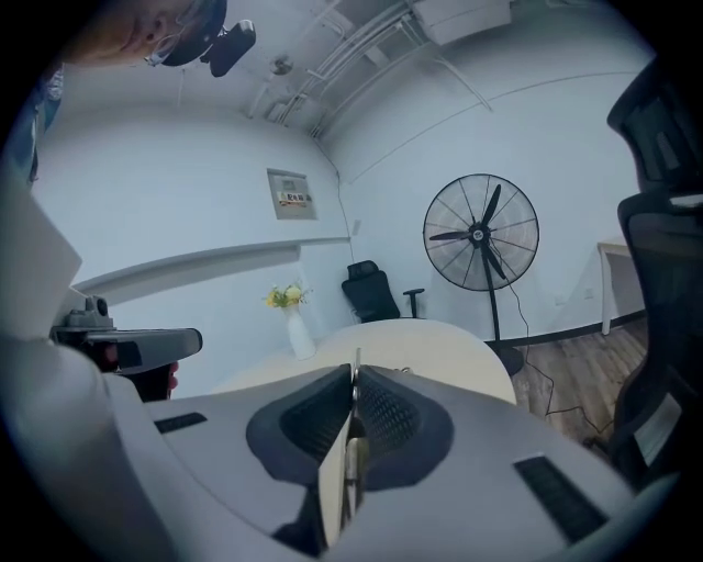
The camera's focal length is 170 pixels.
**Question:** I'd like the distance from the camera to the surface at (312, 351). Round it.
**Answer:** That's 0.69 metres.

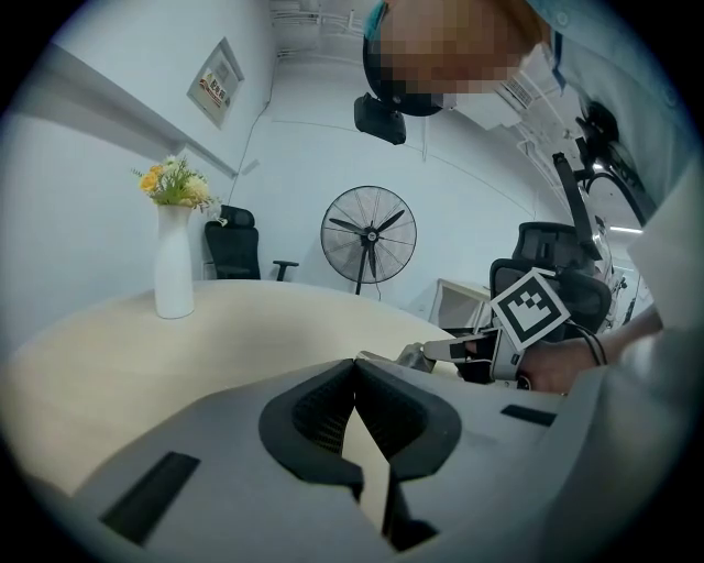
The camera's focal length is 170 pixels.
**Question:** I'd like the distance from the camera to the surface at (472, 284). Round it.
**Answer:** That's 1.85 metres.

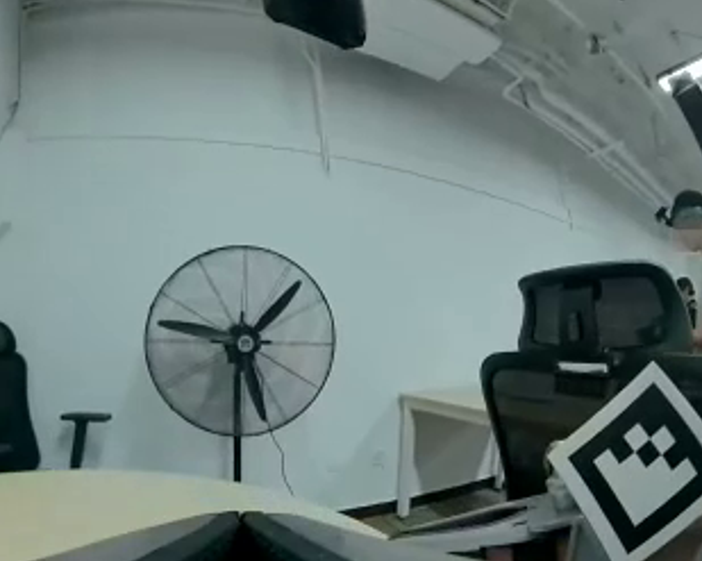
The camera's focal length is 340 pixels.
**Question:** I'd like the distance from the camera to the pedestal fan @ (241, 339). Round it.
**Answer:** That's 1.28 metres.

